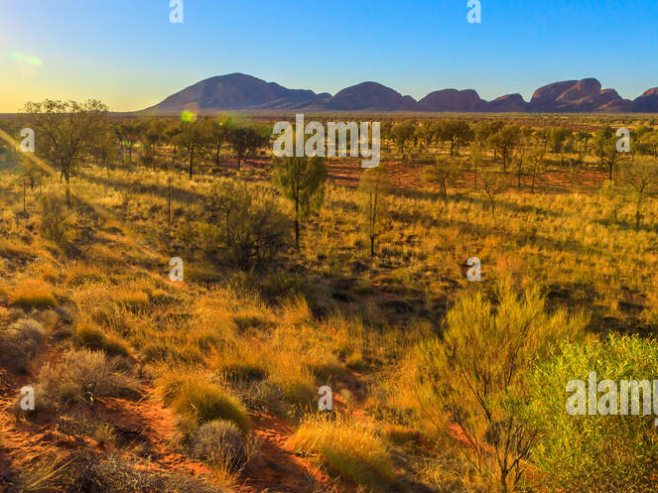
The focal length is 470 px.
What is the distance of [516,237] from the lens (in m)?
19.8

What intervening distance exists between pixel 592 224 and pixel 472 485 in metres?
19.3

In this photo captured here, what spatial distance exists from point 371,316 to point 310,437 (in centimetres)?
603

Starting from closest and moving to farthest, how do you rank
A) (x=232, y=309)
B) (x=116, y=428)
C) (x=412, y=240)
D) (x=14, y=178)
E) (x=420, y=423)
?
(x=116, y=428)
(x=420, y=423)
(x=232, y=309)
(x=412, y=240)
(x=14, y=178)

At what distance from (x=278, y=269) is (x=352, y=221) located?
782 cm

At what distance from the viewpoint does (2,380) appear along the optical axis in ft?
22.2

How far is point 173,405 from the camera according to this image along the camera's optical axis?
21.9ft

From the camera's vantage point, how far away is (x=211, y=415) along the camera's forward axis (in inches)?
255

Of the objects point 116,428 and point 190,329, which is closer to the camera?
point 116,428

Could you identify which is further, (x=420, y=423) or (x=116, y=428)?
(x=420, y=423)

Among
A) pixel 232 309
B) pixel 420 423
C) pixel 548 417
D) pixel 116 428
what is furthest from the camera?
pixel 232 309

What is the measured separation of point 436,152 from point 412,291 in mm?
45644

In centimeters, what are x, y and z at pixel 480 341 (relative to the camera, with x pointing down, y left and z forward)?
(131, -217, 702)

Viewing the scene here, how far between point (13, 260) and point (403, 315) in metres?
11.1

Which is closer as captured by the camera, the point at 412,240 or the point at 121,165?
the point at 412,240

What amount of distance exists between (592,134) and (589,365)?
238ft

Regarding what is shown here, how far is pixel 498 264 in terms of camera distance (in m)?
16.4

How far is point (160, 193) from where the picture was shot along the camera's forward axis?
27.3 m

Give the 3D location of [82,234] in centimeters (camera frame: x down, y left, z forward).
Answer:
(-56, 914, 1747)

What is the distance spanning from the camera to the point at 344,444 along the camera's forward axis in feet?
20.5

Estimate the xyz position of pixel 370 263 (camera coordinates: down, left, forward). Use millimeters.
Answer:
(474, -1458, 16937)

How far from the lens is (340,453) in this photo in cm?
614

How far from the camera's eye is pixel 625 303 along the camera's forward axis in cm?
1323
